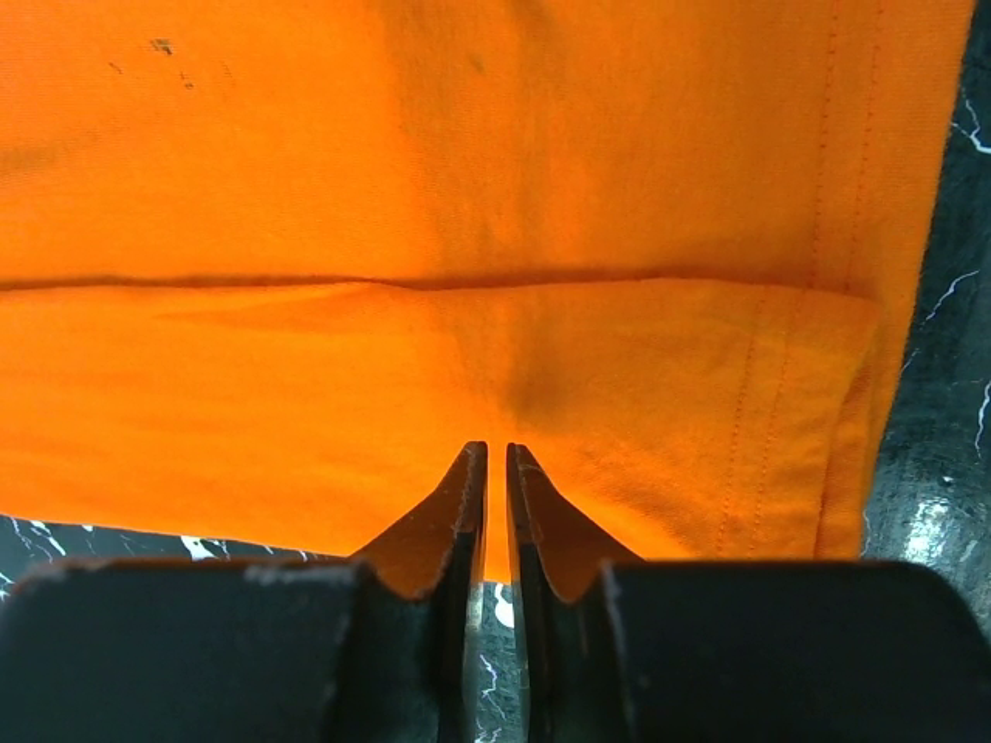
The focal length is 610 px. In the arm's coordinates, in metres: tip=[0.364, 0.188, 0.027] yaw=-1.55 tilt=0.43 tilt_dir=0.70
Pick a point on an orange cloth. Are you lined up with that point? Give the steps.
Orange cloth: pixel (325, 243)
Spot straight below the gripper: (503, 438)
Gap right in the picture ≈ -0.046 m
Gap up in the picture ≈ 0.046 m
Picture right, in the arm's axes = (cos(yaw), sin(yaw)) = (cos(-1.55), sin(-1.55)) = (0.021, -1.000)
Picture up, in the arm's axes = (-sin(yaw), cos(yaw)) = (1.000, 0.021)
Move = gap right × picture right + gap up × picture up = -0.046 × (0.021, -1.000) + 0.046 × (1.000, 0.021) = (0.045, 0.047) m
Goal = tip + move = (0.364, 0.188) + (0.045, 0.047) = (0.409, 0.235) m
Length of the move = √(0.045² + 0.047²) = 0.065 m
Lined up (within 0.02 m)? 0.065 ≥ 0.02, so no
